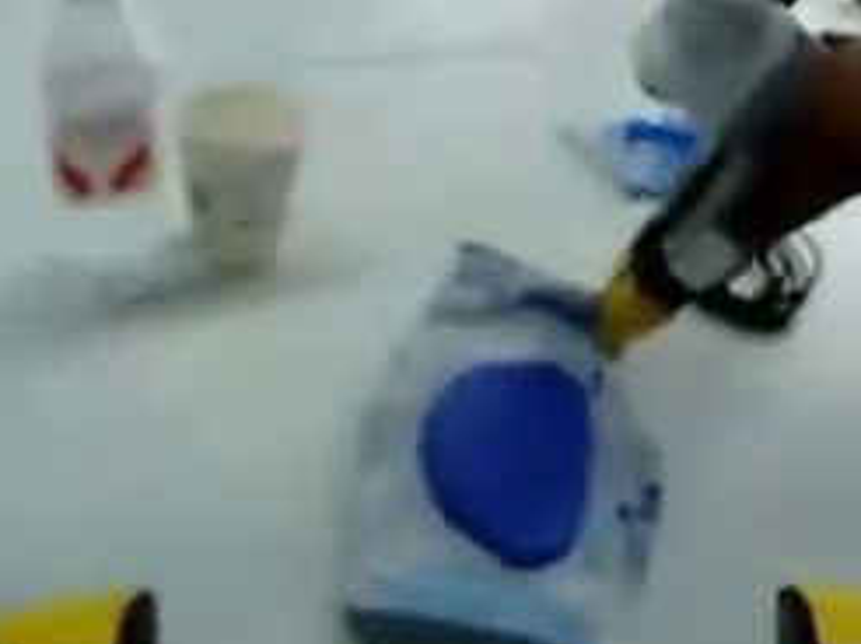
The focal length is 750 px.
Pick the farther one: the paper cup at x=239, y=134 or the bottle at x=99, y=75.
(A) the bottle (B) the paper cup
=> B
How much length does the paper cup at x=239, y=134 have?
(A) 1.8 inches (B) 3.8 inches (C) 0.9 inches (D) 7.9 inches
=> B
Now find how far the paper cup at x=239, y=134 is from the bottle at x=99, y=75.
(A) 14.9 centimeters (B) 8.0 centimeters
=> B
